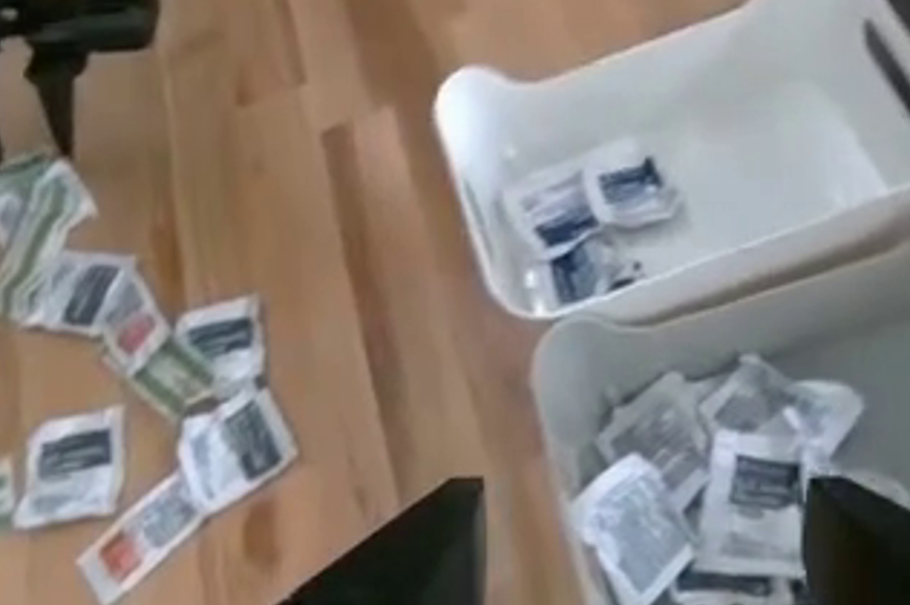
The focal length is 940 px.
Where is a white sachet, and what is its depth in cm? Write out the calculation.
Pixel: (626, 520)
Endpoints: (602, 473), (666, 589)
Size in the image = √((666 - 602)² + (589 - 473)²) = 132 px
Physical size ≈ 4.9 cm
Distance = focal length × physical size / size in the image = 940 × 4.9 / 132 = 34.9 cm
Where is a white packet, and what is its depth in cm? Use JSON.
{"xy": [76, 442], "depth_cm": 45.7}
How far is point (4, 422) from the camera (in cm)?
47.2
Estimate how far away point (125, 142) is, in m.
0.547
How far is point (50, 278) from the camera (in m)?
0.506
